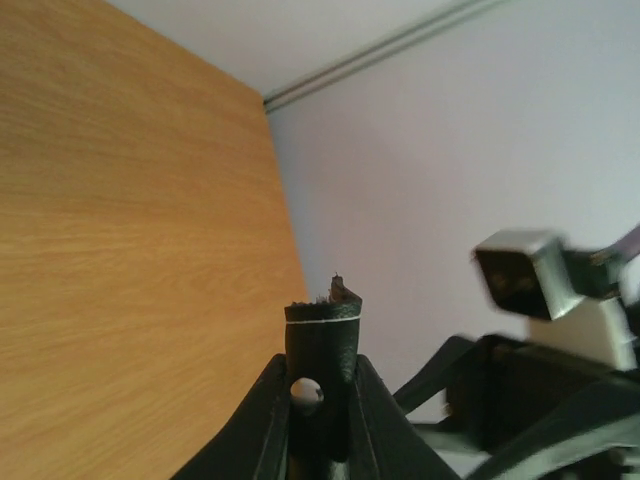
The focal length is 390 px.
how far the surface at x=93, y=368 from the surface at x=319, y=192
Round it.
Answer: About 51 cm.
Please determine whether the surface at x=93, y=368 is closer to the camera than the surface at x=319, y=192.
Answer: Yes.
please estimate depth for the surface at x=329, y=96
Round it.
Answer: About 76 cm.
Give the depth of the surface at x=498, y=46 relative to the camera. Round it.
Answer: About 64 cm.
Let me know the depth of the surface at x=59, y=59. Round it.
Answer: About 40 cm.
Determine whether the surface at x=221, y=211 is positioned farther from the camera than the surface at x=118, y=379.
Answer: Yes.
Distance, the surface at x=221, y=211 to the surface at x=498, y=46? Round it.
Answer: About 52 cm.
